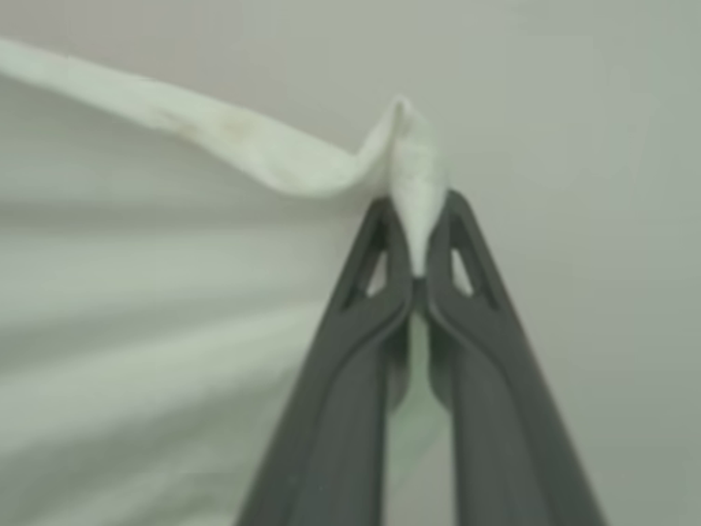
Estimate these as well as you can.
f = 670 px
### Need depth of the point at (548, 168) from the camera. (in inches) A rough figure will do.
11 inches, roughly.

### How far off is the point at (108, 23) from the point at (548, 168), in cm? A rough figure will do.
22 centimeters

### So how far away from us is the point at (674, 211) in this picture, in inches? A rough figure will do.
That's 11 inches.

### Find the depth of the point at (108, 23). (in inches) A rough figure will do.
12 inches from the camera.

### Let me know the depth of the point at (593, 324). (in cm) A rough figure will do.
Looks like 31 centimeters.

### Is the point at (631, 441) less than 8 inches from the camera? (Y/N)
N

